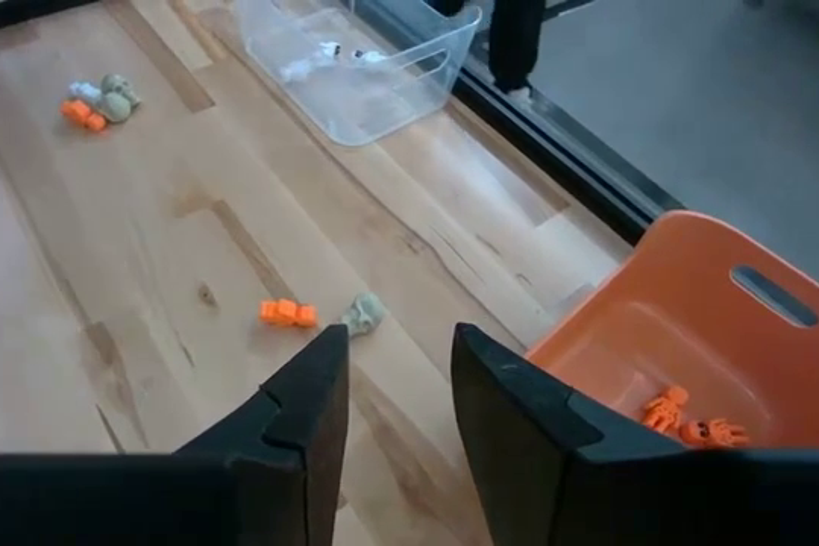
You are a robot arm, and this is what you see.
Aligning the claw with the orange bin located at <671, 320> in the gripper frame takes 191 millimetres to the right and 89 millimetres down.
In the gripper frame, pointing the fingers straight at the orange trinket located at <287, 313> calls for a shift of 58 millimetres to the left and 76 millimetres down.
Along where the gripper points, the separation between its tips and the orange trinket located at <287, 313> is 179 millimetres.
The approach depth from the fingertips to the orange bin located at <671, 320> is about 195 millimetres.
